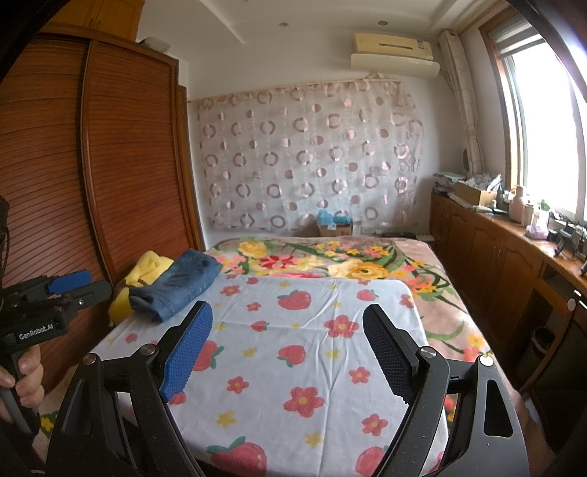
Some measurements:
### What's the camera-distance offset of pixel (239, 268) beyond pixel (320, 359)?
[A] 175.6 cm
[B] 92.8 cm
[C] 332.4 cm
[B] 92.8 cm

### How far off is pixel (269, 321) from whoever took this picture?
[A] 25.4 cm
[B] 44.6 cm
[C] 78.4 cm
[B] 44.6 cm

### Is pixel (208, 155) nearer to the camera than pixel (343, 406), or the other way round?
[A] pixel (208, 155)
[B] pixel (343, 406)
[B] pixel (343, 406)

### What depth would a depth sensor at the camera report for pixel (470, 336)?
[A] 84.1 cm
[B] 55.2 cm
[B] 55.2 cm

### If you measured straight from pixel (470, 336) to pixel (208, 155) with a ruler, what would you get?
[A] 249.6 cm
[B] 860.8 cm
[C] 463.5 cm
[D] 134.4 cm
[A] 249.6 cm

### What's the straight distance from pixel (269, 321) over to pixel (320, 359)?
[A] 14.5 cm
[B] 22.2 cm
[A] 14.5 cm

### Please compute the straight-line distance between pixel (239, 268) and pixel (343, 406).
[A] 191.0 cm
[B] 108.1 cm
[B] 108.1 cm

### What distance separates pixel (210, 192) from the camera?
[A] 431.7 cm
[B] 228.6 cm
[B] 228.6 cm

